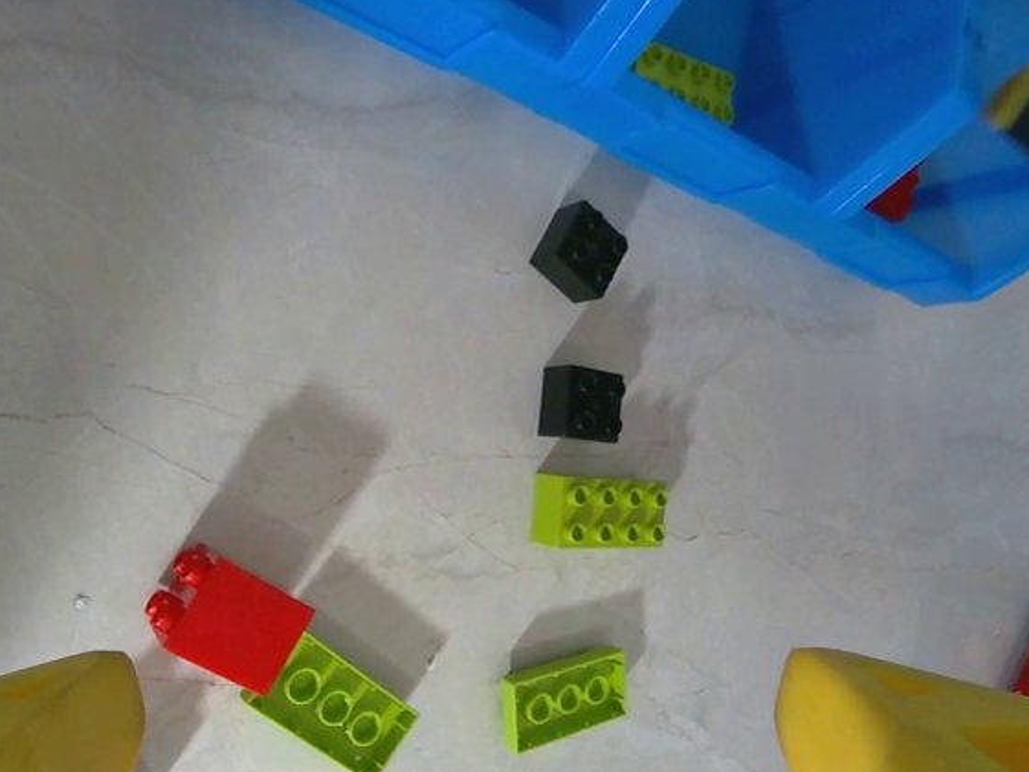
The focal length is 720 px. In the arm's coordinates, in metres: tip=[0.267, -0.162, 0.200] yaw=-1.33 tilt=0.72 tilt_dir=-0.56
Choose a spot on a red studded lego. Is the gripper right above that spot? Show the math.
Red studded lego: at (224, 618)
Spot straight below the gripper: (170, 535)
Offset right in the image ≈ 0.010 m
Offset up in the image ≈ -0.023 m
Image right, in the arm's axes = (cos(yaw), sin(yaw)) = (cos(-1.33), sin(-1.33)) = (0.238, -0.971)
Image up, in the arm's axes = (-sin(yaw), cos(yaw)) = (0.971, 0.238)
Move = offset right · image right + offset up · image up = 0.010 · (0.238, -0.971) + (-0.023) · (0.971, 0.238) = (-0.020, -0.015) m
Target = tip + move = (0.267, -0.162) + (-0.020, -0.015) = (0.247, -0.177) m
Length of the move = √((-0.020)² + (-0.015)²) = 0.025 m
Lined up (within 0.02 m)? 0.025 ≥ 0.02, so no
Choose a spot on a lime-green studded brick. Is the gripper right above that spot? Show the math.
Lime-green studded brick: at (325, 701)
Spot straight below the gripper: (170, 535)
Offset right in the image ≈ 0.051 m
Offset up in the image ≈ -0.063 m
Image right, in the arm's axes = (cos(yaw), sin(yaw)) = (cos(-1.33), sin(-1.33)) = (0.238, -0.971)
Image up, in the arm's axes = (-sin(yaw), cos(yaw)) = (0.971, 0.238)
Move = offset right · image right + offset up · image up = 0.051 · (0.238, -0.971) + (-0.063) · (0.971, 0.238) = (-0.049, -0.065) m
Target = tip + move = (0.267, -0.162) + (-0.049, -0.065) = (0.218, -0.227) m
Length of the move = √((-0.049)² + (-0.065)²) = 0.081 m
Lined up (within 0.02 m)? 0.081 ≥ 0.02, so no
